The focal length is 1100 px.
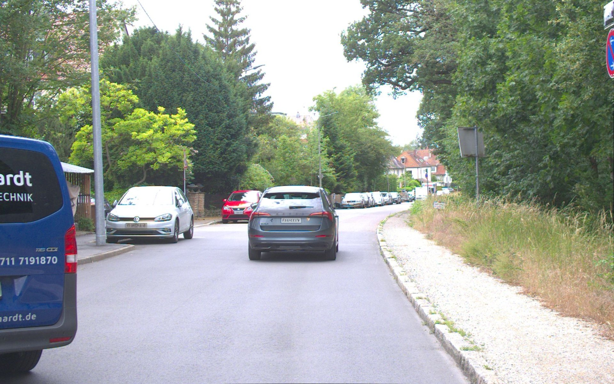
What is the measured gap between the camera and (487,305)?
41.6 feet

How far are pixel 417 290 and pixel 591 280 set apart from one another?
10.5 feet

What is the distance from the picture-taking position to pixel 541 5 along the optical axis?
19031mm

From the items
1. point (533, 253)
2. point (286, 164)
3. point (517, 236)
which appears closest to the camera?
point (533, 253)

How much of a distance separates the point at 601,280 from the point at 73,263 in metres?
5.96

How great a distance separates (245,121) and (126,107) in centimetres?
560

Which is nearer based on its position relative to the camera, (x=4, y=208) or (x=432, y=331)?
(x=4, y=208)

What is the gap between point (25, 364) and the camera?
8.50 meters

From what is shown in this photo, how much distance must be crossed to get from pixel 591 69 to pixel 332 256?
787 cm

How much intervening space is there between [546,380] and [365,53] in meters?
65.0

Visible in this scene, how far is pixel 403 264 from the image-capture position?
19.0m

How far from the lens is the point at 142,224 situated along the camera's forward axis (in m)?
27.0

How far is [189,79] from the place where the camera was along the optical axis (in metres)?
50.7

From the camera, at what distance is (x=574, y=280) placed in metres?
12.2

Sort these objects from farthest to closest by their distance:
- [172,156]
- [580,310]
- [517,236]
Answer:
[172,156], [517,236], [580,310]

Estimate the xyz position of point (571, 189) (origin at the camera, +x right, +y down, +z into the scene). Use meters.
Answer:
(8.49, 0.06, 34.88)

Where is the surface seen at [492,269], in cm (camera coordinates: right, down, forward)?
(298, 128, 1739)

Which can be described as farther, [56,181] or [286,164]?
[286,164]

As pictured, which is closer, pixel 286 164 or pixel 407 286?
pixel 407 286

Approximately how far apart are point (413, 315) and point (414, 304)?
1.07 meters

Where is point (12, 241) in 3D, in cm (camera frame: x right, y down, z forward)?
(-196, 35, 736)

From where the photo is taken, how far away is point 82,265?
7.70 meters

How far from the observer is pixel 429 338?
1090 cm
